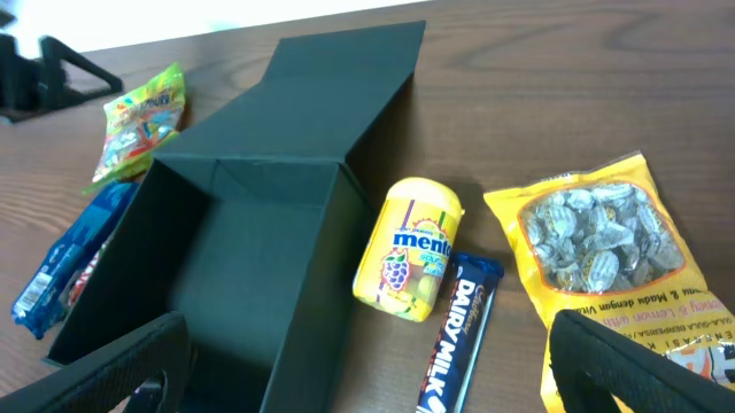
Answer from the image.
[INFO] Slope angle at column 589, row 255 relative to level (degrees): 6 degrees
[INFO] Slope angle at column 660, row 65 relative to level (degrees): 0 degrees
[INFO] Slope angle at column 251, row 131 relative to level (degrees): 25 degrees
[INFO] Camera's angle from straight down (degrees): 34 degrees
